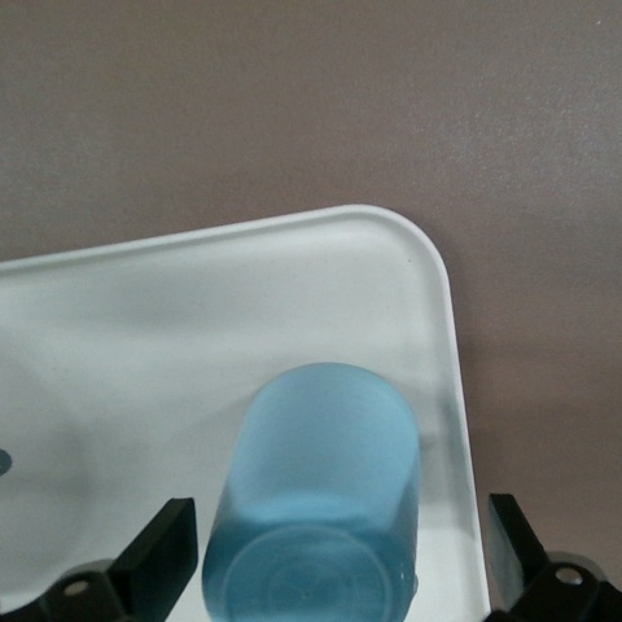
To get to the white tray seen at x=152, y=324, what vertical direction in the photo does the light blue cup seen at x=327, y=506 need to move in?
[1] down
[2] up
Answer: [2]
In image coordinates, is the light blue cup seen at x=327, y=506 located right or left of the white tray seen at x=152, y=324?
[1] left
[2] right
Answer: [2]
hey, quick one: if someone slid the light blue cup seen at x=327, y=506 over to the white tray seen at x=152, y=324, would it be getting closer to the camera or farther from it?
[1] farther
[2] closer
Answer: [1]
